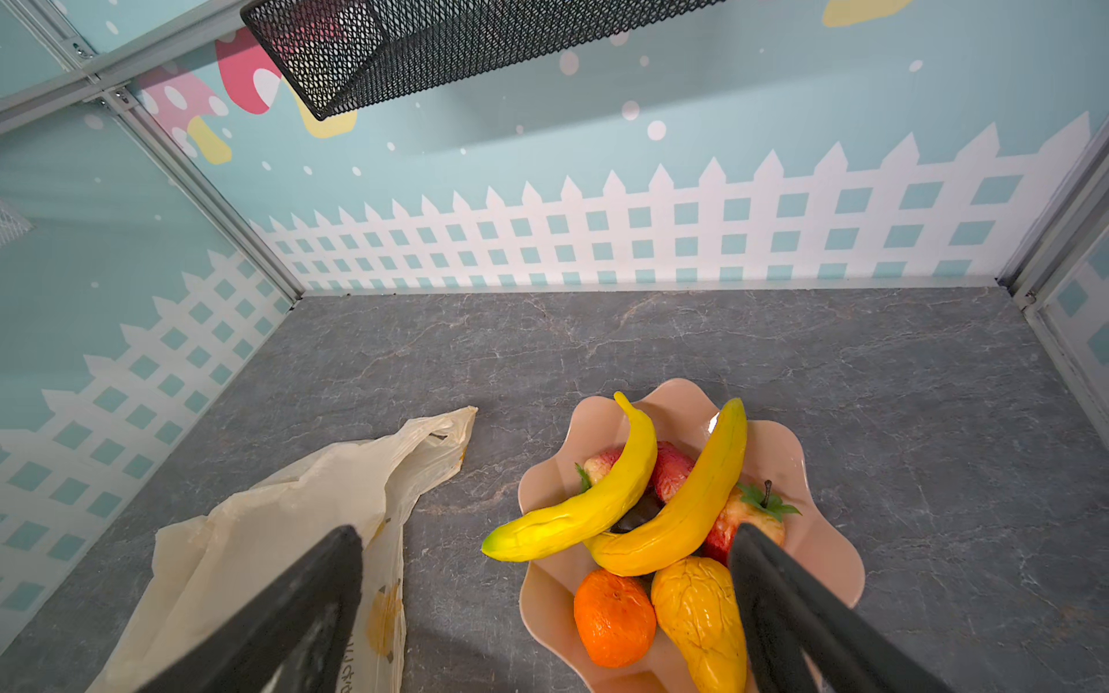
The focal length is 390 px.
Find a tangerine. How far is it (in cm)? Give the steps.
Location: (611, 617)
Edges: (579, 634), (649, 599)
Span in pixels = √((649 - 579)² + (634 - 599)²) = 78 px
Physical span ≈ 5.7 cm
Depth = focal length × physical span / span in pixels = 390 × 5.7 / 78 = 28.5 cm
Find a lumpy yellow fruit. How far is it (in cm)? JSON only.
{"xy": [698, 613], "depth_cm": 26.5}
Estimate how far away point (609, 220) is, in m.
0.555
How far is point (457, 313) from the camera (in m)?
0.662
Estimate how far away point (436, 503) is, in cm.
45.2
